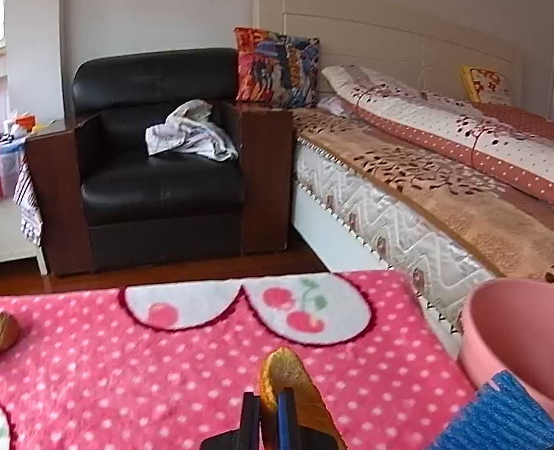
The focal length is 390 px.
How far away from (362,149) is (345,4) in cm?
119.8

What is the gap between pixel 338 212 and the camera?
3.678 feet

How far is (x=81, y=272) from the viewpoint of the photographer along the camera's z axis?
52.51 inches

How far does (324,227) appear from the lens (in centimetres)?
123.9

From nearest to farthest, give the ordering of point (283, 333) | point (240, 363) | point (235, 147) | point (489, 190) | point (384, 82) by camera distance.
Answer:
point (240, 363), point (283, 333), point (489, 190), point (235, 147), point (384, 82)

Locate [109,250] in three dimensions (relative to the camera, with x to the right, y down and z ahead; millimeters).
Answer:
(-593, 76, 1315)

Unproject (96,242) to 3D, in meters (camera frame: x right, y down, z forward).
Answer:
(-0.634, 0.043, 1.288)

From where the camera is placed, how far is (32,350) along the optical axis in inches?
11.74

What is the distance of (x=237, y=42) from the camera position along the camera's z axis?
1637mm

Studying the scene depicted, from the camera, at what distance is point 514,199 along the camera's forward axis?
73.0 cm

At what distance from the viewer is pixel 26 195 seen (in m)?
1.135

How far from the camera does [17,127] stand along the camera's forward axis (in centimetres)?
125.6

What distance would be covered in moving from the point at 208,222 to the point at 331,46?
3.711 feet

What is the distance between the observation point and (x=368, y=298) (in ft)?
1.276

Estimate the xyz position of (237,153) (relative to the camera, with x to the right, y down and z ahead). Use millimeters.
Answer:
(-141, -262, 1406)

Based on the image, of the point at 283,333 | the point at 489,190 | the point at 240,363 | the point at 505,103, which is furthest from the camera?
the point at 505,103

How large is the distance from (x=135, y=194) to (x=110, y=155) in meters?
0.371

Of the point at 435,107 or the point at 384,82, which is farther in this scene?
the point at 384,82

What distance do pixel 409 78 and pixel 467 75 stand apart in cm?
39.7

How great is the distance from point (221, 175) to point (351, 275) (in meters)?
0.985

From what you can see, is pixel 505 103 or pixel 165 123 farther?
pixel 505 103

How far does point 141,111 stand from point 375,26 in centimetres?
125.6
